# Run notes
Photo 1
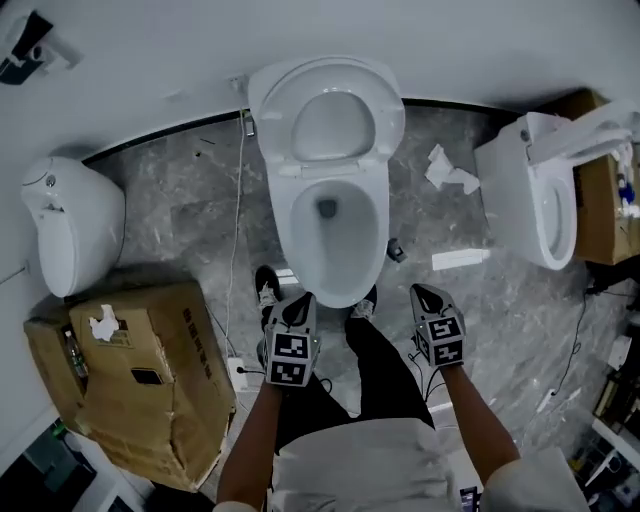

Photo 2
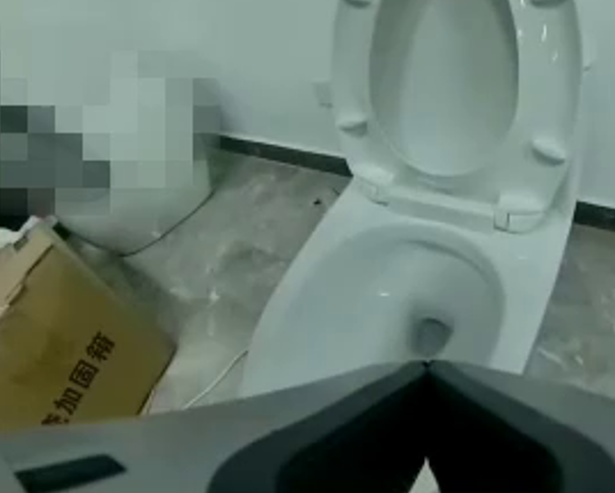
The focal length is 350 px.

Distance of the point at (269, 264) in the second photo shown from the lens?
112.3 cm

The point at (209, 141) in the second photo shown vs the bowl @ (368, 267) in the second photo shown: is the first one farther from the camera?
yep

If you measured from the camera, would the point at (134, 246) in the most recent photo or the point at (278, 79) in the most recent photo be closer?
the point at (278, 79) in the most recent photo

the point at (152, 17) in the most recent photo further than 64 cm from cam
yep

